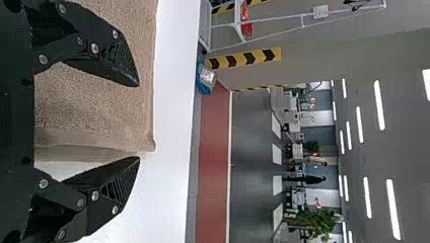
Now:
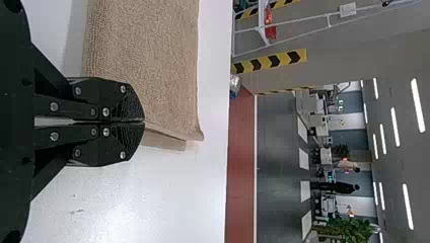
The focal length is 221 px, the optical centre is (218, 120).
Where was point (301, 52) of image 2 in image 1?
[276, 50]
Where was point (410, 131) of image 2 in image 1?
[372, 128]
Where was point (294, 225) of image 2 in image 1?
[266, 218]
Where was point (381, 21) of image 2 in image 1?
[350, 25]
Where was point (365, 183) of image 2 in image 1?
[332, 177]
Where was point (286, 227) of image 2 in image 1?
[258, 220]
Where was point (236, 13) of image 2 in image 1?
[213, 7]
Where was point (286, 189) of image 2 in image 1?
[259, 184]
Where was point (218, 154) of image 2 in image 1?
[179, 161]
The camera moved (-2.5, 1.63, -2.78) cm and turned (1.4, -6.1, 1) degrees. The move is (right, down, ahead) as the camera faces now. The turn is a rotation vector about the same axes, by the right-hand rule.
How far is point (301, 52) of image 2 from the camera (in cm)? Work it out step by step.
Match in image 1: (276, 50)
Lens distortion: small
Without the rotation = (276, 50) rotated by (-1.4, 6.1, -1) degrees = (300, 52)
Shift in x = 300 - 301 = -1 px, too small to triangulate
Depth by eye ~ 202.9 cm
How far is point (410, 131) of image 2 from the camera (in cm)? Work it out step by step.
Match in image 1: (372, 128)
Lens distortion: small
Without the rotation = (372, 128) rotated by (-1.4, 6.1, -1) degrees = (410, 131)
Shift in x = 410 - 410 = 0 px, too small to triangulate
Depth by eye ~ 568.9 cm
